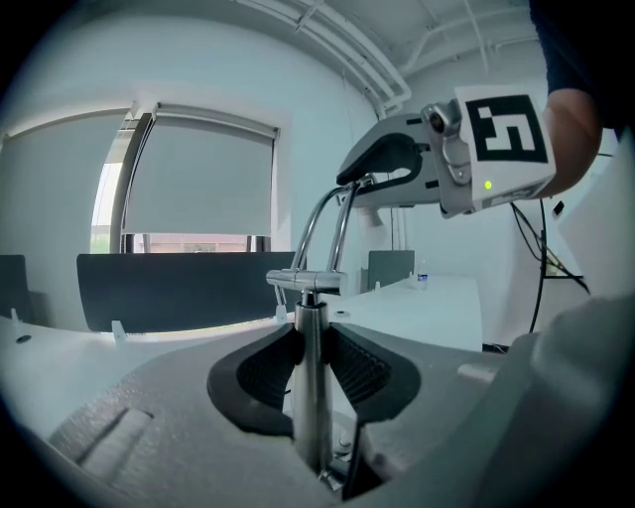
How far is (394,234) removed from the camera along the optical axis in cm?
132.5

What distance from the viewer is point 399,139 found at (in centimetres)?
12.1

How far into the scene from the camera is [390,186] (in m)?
0.130

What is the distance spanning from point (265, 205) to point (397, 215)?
46.11 inches

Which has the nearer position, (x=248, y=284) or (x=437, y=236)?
(x=248, y=284)

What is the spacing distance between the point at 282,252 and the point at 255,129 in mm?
780

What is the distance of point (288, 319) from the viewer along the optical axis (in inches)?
21.43

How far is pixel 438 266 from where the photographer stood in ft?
3.961

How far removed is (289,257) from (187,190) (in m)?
0.581

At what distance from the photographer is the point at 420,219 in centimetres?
133.5

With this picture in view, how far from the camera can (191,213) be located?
1.816ft

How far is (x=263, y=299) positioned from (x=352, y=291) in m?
0.623

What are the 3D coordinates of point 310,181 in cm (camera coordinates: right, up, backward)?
(-3.4, 37.8, -74.5)

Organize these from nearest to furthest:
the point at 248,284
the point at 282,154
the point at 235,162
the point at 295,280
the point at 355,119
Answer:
the point at 295,280
the point at 248,284
the point at 235,162
the point at 282,154
the point at 355,119

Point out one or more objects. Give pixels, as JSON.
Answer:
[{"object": "upright chrome post", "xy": [314, 407]}]

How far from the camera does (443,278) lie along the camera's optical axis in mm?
1086

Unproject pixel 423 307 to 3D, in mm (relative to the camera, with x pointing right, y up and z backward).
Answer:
(505, -259, -599)

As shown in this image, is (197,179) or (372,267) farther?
(372,267)
